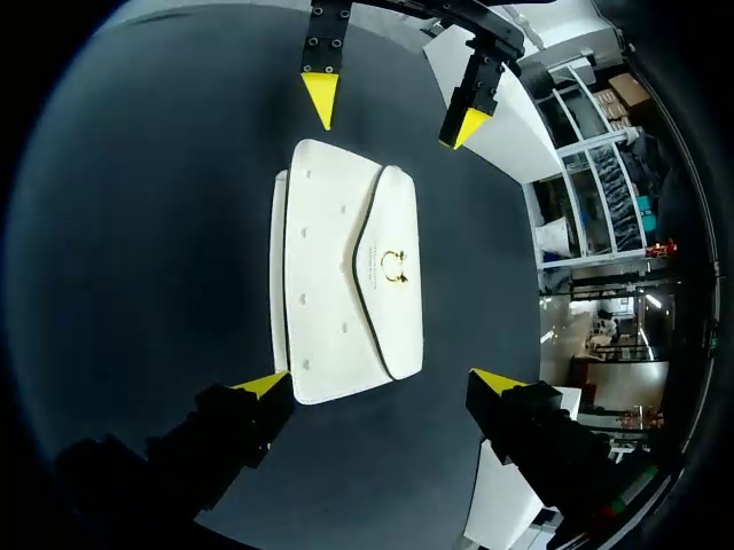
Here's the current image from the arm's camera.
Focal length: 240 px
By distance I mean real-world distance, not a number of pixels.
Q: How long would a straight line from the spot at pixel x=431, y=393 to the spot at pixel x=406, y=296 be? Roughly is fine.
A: about 17 cm
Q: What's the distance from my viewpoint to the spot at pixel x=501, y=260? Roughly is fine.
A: about 43 cm
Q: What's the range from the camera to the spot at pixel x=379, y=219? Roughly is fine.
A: about 19 cm
